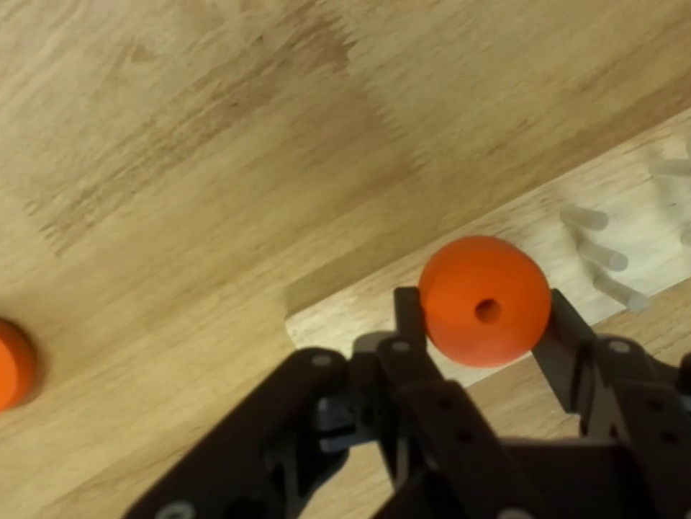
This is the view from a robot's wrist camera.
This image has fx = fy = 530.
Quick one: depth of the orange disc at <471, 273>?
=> 0.145 m
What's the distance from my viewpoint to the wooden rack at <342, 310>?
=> 0.189 m
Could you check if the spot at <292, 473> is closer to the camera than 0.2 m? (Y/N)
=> Y
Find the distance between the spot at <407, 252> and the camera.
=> 0.196 m
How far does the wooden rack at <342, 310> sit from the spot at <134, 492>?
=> 0.119 m
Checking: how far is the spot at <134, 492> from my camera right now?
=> 0.222 m
